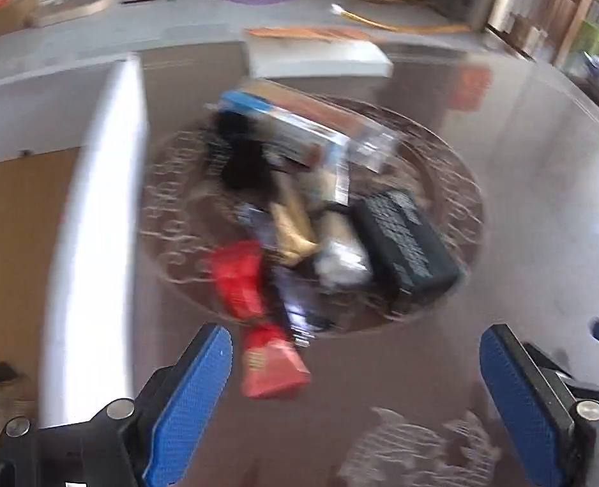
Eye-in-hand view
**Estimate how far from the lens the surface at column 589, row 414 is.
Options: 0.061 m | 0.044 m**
0.061 m

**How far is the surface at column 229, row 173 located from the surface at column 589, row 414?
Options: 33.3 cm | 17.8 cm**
33.3 cm

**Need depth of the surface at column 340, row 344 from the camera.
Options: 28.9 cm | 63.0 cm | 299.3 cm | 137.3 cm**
28.9 cm

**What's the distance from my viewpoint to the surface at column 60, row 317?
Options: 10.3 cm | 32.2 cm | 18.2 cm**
18.2 cm

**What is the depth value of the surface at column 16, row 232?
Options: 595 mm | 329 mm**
329 mm

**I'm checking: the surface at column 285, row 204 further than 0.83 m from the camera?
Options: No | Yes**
No

